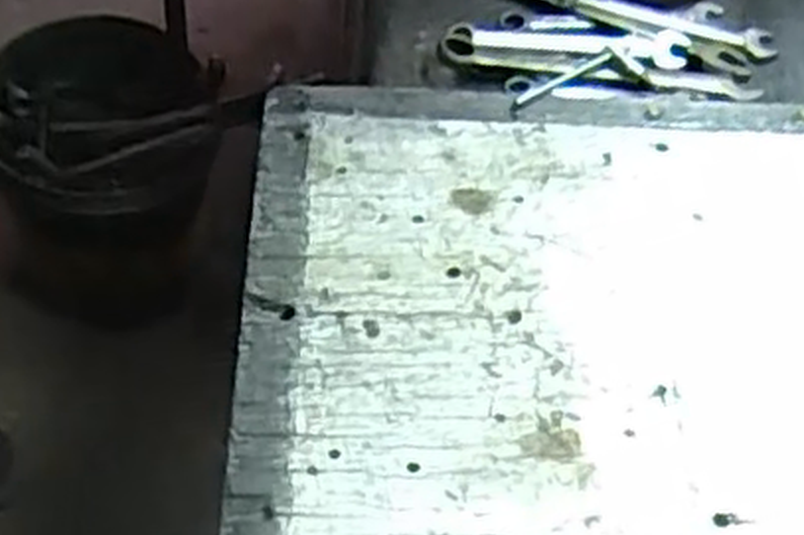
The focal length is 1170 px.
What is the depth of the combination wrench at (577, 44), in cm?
84.2
